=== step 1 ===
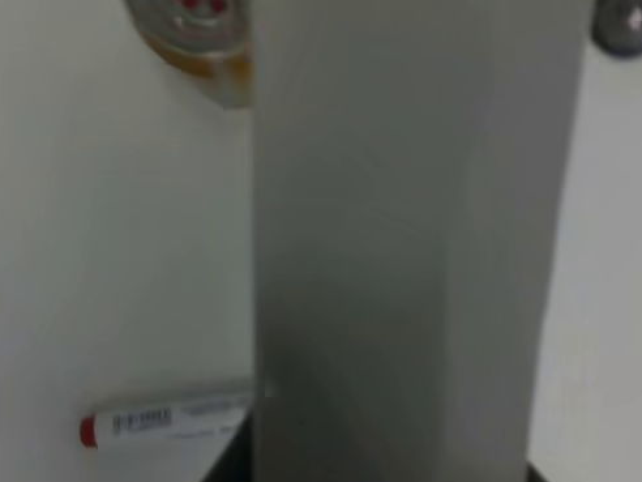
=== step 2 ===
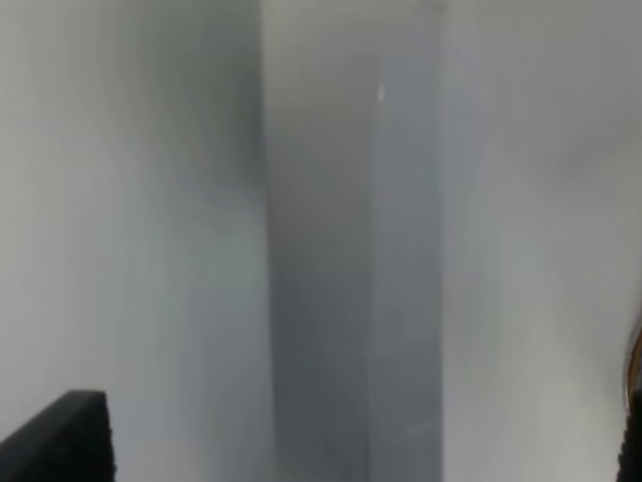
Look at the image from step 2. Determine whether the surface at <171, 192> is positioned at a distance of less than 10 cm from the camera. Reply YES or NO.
NO
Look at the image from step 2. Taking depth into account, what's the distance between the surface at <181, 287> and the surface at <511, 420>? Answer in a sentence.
The distance of the surface at <181, 287> from the surface at <511, 420> is about 8.7 cm.
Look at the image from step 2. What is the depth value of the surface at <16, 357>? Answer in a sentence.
The surface at <16, 357> has a depth from the camera of 19.3 cm.
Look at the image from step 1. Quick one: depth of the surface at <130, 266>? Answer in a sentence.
The distance from the camera to the surface at <130, 266> is 36.4 cm.
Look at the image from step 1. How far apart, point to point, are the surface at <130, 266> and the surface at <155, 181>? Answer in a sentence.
A straight line from the surface at <130, 266> to the surface at <155, 181> would be 4.0 cm long.
